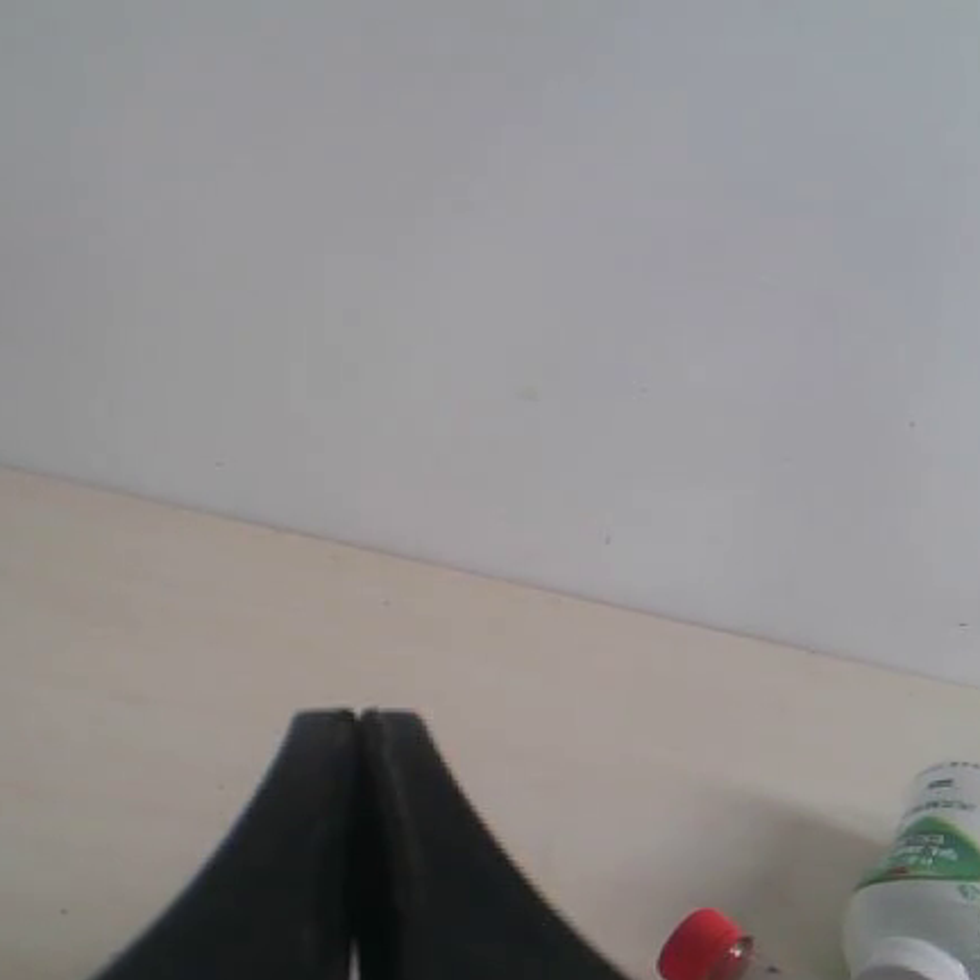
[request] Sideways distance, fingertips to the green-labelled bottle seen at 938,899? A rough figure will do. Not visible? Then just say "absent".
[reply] right 21 centimeters
